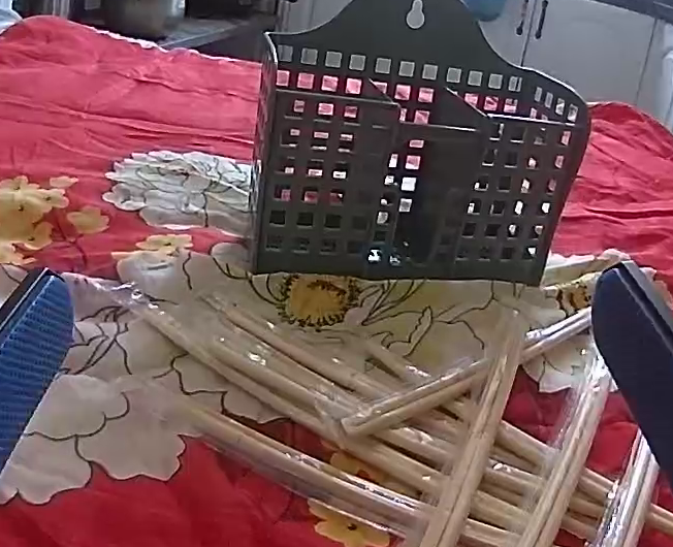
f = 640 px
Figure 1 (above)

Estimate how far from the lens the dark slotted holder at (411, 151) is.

0.325 m.

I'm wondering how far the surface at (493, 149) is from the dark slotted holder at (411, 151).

0.044 m.

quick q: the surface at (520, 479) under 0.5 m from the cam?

Yes.

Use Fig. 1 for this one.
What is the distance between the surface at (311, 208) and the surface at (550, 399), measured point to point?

0.152 m.

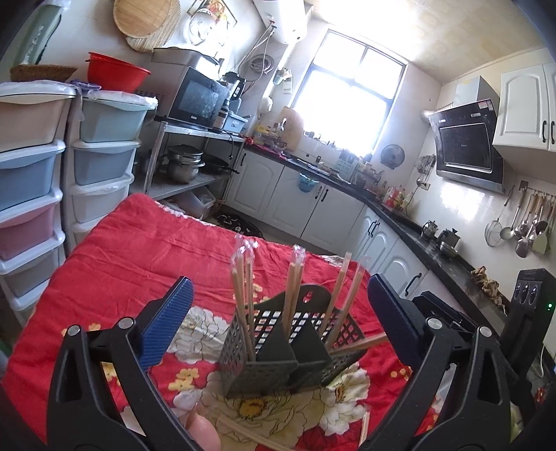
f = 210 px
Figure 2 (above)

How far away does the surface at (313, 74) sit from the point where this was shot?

2.180 m.

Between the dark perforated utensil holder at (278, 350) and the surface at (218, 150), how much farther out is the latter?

1.716 m.

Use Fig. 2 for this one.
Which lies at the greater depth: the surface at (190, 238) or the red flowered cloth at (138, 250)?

The surface at (190, 238).

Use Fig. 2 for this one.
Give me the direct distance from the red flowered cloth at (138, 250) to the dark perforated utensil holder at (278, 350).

0.334 m.

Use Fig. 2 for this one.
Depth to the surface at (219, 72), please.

1.463 m.

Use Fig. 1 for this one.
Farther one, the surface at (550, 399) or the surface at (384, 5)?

The surface at (384, 5).

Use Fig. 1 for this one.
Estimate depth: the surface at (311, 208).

0.323 m.

